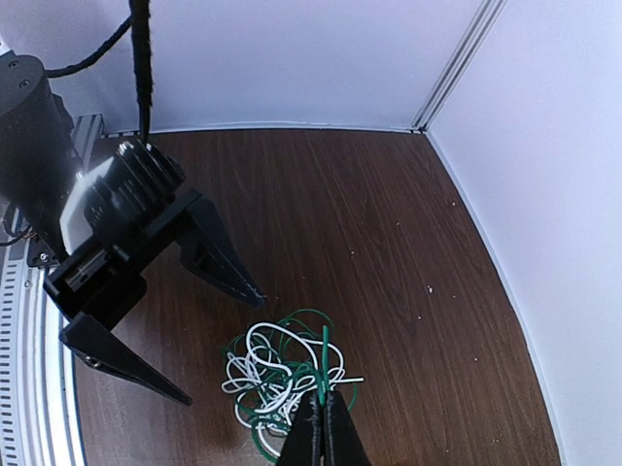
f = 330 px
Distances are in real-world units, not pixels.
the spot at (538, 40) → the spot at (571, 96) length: 125 millimetres
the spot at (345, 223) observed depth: 529 millimetres
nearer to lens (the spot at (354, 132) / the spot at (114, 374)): the spot at (114, 374)
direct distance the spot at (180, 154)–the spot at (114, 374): 427 millimetres
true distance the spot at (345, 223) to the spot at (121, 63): 475 millimetres
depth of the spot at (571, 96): 396 millimetres
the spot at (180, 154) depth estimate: 516 millimetres
